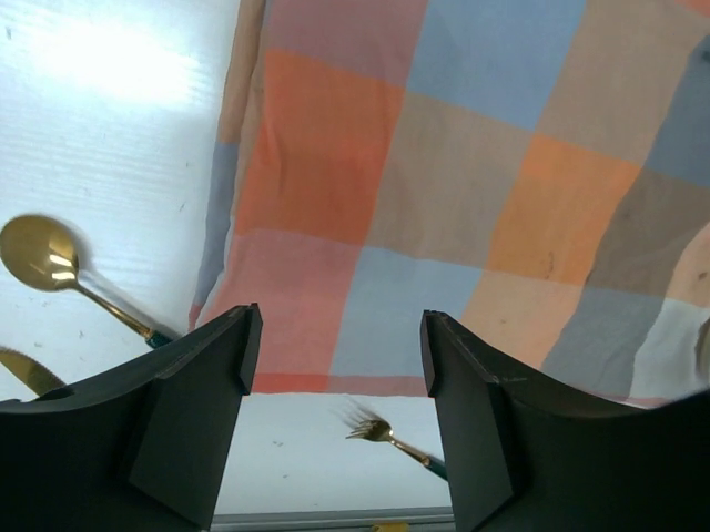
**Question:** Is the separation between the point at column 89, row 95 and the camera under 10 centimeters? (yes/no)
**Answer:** no

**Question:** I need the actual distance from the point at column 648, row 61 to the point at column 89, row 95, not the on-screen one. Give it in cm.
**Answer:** 35.7 centimeters or so.

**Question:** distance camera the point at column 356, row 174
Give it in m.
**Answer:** Its depth is about 0.281 meters.

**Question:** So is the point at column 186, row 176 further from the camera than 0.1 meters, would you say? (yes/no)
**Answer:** yes

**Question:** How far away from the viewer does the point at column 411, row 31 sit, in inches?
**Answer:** 10.0 inches.

